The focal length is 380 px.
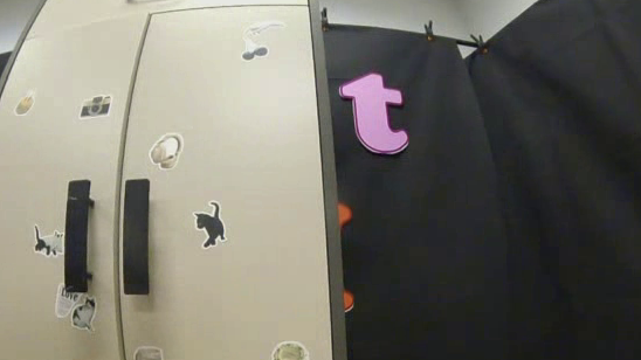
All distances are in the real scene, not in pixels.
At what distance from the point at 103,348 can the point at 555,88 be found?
3.722 ft

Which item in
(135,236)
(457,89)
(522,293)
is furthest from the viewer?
(457,89)

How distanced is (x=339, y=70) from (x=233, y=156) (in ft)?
2.463

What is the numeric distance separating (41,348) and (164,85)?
435 millimetres

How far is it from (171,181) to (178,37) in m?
0.258

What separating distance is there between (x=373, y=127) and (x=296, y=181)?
63.7 centimetres

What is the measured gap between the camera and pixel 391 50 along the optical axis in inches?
45.14

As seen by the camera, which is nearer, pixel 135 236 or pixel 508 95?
pixel 135 236

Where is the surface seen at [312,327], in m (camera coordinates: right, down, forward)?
(-0.007, 0.193, 0.400)

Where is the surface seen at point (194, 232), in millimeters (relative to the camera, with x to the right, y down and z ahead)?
(-144, 65, 406)

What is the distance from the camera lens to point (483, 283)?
90.2cm

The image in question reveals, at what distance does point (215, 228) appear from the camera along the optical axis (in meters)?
0.412

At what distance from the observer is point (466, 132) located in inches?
41.16

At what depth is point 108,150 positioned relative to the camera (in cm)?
42.2

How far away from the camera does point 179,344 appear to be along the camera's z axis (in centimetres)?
36.4

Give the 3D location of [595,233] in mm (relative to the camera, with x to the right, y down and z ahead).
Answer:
(634, 110, 678)

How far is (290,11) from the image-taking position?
0.541 m

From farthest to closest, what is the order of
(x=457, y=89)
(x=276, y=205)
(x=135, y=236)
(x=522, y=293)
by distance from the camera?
(x=457, y=89) → (x=522, y=293) → (x=276, y=205) → (x=135, y=236)

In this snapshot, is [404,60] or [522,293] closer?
[522,293]

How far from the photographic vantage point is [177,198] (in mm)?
414

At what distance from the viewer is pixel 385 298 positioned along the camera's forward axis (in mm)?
897

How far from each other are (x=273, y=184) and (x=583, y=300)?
767 millimetres

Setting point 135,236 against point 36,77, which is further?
point 36,77
